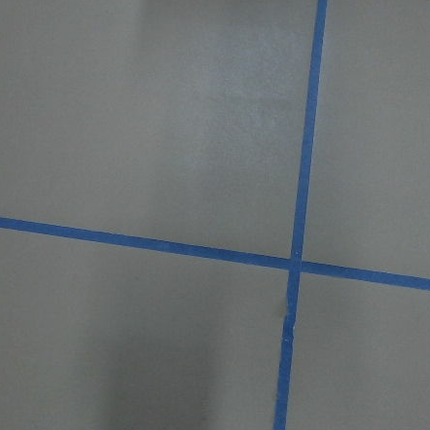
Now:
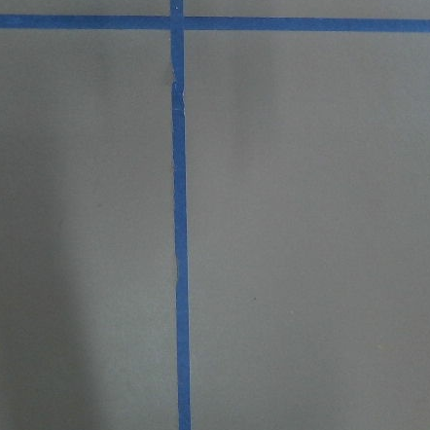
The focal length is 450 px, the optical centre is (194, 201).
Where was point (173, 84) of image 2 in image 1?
[285, 316]
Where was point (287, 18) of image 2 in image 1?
[394, 275]
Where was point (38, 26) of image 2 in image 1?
[181, 252]
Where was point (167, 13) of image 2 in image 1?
[288, 256]
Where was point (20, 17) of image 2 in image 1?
[169, 244]
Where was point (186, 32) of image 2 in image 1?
[302, 274]
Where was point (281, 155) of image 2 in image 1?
[383, 402]
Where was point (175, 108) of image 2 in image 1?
[284, 338]
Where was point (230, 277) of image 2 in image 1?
out of view
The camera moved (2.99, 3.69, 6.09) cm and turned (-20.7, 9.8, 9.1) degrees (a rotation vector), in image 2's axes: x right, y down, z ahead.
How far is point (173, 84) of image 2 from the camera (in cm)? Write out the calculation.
In image 1: (285, 316)
Lens distortion: small
Without the rotation = (285, 316) rotated by (20.7, -9.8, -9.1) degrees = (209, 141)
Shift in y = 141 - 84 = 57 px
Pixels from centre = 141 - 201 = -60 px
Depth = (focal length * move down - pixels from centre * move ahead) / shift = (450 * 3.69 - (-60) * 6.09) / 57 = (1660.5 - (-365.4)) / 57 = 2025.9 / 57 = 35.5 cm
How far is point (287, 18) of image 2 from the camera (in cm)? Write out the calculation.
In image 1: (394, 275)
Lens distortion: small
Without the rotation = (394, 275) rotated by (20.7, -9.8, -9.1) degrees = (306, 86)
Shift in y = 86 - 18 = 68 px
Pixels from centre = 86 - 201 = -115 px
Depth = (focal length * move down - pixels from centre * move ahead) / shift = (450 * 3.69 - (-115) * 6.09) / 68 = (1660.5 - (-700.35)) / 68 = 2360.85 / 68 = 34.7 cm
